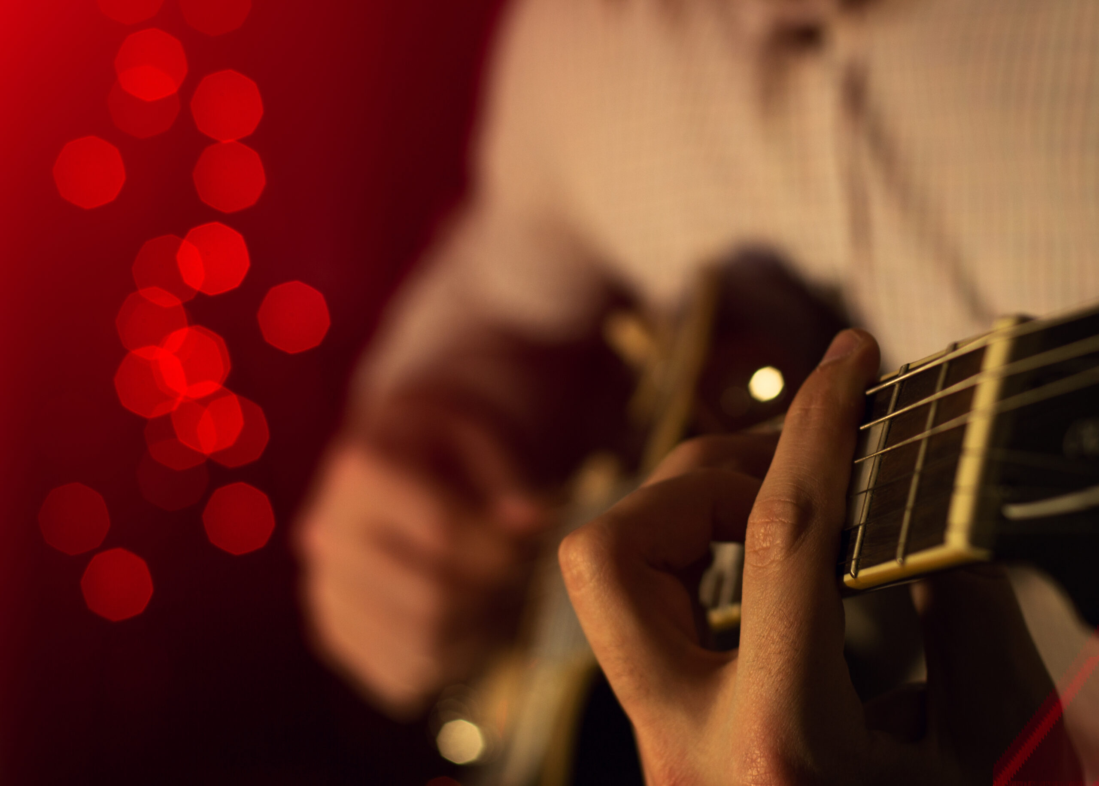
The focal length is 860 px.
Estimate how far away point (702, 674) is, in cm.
18.8
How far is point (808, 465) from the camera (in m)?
0.175
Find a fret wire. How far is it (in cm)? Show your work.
Position in the image: (919, 468)
Opposite edges: (897, 561), (952, 348)
Size in pixels = √((952 − 897)² + (561 − 348)²) = 220 px
True size ≈ 4.2 cm
Distance from the camera = focal length × true size / size in pixels = 860 × 4.2 / 220 = 16.4 cm
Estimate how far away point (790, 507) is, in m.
0.171
